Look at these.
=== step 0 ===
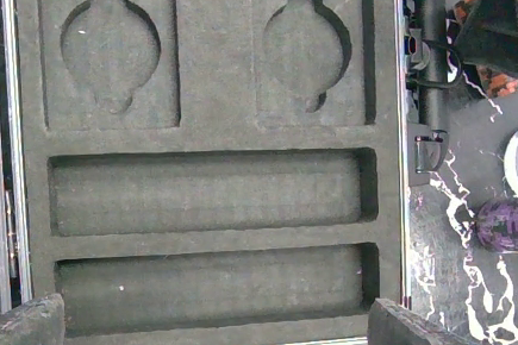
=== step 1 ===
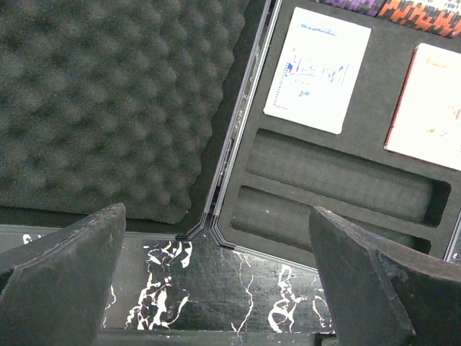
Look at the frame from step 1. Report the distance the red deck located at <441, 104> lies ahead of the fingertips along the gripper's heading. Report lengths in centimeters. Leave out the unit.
12.6
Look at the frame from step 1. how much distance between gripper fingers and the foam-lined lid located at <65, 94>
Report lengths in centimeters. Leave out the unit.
12.5
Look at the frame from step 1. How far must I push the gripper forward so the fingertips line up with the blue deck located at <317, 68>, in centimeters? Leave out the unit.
15.2
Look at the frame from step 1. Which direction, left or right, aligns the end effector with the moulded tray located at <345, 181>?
right
